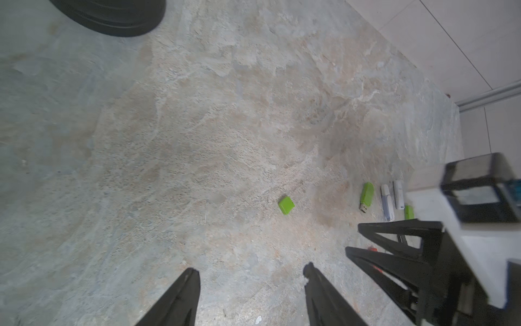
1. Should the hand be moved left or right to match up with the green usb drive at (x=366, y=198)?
The green usb drive at (x=366, y=198)? right.
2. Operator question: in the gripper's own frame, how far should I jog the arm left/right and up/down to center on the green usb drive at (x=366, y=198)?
To center the green usb drive at (x=366, y=198) on the tool axis, the gripper moves 19.8 centimetres to the right and 9.6 centimetres down.
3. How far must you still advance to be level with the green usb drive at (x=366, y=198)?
The green usb drive at (x=366, y=198) is 20.0 centimetres ahead.
